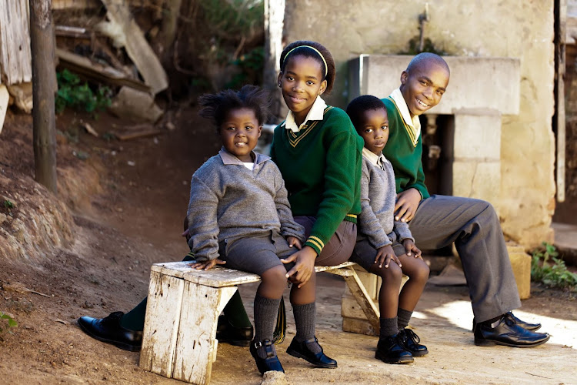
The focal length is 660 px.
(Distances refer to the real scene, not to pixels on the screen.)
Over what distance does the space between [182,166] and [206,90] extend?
203 cm

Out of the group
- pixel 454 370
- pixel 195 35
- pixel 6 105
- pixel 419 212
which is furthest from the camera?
pixel 195 35

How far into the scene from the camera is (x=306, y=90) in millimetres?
3264

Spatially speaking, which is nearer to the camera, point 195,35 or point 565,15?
point 565,15

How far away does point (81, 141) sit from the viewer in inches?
294

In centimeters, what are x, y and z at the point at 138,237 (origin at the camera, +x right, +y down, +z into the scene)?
(-134, 40, 593)

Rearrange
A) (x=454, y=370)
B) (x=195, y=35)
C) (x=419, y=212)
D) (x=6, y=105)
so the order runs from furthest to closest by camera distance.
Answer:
(x=195, y=35) → (x=6, y=105) → (x=419, y=212) → (x=454, y=370)

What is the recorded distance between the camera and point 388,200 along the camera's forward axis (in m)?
3.55

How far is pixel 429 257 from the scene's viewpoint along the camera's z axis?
19.9 ft

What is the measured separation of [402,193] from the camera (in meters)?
3.77

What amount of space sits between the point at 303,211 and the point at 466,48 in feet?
11.0

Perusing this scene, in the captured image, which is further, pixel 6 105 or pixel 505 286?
pixel 6 105

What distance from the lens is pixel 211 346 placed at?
111 inches

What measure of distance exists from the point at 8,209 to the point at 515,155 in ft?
14.4

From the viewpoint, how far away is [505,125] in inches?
241

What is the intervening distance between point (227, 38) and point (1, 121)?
5.00 m

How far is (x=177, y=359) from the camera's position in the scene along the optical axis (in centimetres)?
289

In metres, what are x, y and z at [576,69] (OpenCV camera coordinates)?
(4.01, -1.71, 9.21)

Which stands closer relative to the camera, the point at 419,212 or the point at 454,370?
the point at 454,370

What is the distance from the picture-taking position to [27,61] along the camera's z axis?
20.0 feet

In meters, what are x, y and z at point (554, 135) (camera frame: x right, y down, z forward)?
(2.55, -0.55, 6.36)

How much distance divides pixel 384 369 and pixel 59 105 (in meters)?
5.75

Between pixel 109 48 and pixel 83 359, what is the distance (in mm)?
6347
